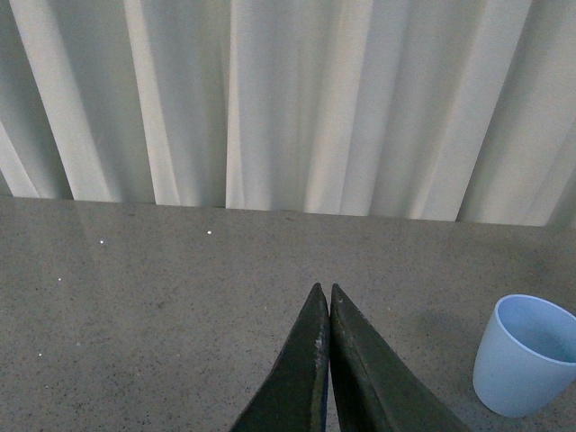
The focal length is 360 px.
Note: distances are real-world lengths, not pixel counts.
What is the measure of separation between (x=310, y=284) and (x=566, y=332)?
28.5 cm

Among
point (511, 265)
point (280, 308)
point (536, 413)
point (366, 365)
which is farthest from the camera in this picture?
point (511, 265)

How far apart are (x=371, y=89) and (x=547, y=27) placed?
0.823 ft

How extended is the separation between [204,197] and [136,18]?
0.31 meters

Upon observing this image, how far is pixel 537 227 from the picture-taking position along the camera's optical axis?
2.207ft

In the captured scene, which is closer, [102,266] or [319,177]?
[102,266]

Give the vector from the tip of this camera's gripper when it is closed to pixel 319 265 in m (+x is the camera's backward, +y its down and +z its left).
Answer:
(-0.440, 0.045, -0.038)

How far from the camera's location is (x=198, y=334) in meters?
0.42

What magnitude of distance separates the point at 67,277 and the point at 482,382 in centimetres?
52.6

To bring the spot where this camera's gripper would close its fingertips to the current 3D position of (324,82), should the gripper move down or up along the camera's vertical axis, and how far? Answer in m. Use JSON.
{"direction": "up", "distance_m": 0.231}

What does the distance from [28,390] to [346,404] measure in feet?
1.32

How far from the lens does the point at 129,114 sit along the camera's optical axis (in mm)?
590

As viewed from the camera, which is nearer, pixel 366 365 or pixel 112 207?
pixel 366 365

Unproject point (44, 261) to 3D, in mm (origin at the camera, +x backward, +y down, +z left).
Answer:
(-524, 59, 358)

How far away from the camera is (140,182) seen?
66.8 cm

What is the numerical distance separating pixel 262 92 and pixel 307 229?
240mm

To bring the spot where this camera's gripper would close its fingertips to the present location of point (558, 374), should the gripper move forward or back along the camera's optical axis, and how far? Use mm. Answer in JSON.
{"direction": "forward", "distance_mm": 187}

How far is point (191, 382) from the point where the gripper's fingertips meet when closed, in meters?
0.32

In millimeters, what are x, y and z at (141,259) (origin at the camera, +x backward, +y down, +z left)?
(-536, 58, 219)

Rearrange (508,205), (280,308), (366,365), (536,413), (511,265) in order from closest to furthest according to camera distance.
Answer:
(366,365) → (536,413) → (280,308) → (511,265) → (508,205)

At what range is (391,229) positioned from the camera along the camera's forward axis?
64.5 cm

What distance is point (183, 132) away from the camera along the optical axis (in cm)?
58.6

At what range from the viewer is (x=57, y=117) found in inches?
22.39

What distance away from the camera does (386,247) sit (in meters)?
0.59

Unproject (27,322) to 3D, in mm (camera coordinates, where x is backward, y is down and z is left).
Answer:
(-423, 121, 309)

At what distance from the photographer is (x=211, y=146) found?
62.5 centimetres

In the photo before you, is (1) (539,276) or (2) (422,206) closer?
(1) (539,276)
